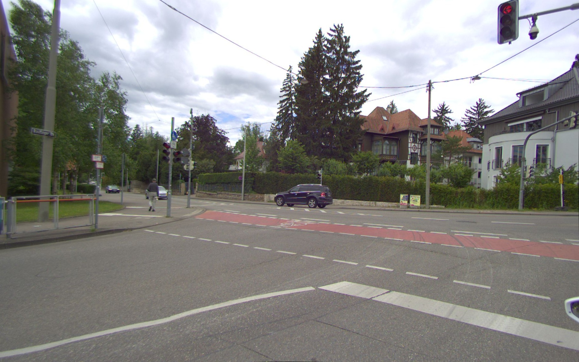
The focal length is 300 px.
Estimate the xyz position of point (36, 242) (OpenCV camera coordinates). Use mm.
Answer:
(-6443, 1439, 7487)

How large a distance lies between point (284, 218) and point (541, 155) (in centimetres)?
3136

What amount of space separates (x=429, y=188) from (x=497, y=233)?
1727cm

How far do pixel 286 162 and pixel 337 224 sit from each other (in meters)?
23.9

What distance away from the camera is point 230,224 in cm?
1046

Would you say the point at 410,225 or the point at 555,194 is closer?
the point at 410,225

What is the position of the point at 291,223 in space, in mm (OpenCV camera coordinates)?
(1, 1423, 10765)

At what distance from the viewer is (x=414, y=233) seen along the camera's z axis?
8.92 meters

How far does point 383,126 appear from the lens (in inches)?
2228

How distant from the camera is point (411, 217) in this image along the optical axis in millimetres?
13588

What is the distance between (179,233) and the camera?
8.82m

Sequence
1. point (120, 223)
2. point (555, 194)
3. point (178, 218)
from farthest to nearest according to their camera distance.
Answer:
point (555, 194), point (178, 218), point (120, 223)

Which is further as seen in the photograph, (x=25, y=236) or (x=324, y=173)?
(x=324, y=173)

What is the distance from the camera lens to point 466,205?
2365cm

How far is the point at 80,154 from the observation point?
65.9ft

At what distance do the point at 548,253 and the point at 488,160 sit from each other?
107 feet

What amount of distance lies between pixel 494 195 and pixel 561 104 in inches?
560

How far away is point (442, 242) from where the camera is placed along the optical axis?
7561 mm

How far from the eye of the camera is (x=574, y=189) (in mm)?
22413

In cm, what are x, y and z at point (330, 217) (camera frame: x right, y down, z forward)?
(167, 143, 1293)

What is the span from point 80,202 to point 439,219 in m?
18.3

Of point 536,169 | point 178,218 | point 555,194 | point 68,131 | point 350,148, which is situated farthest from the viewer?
point 350,148

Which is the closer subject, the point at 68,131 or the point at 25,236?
the point at 25,236
